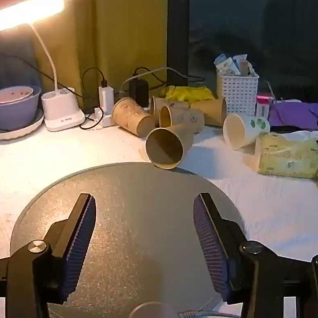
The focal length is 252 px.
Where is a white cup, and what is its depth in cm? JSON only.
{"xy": [241, 130], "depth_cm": 46.1}
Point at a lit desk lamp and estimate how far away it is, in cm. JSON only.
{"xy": [27, 16], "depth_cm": 41.2}
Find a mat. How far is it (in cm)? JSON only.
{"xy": [130, 233], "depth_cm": 30.4}
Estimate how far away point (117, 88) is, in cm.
64.4
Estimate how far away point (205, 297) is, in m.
0.22
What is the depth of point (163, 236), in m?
0.30
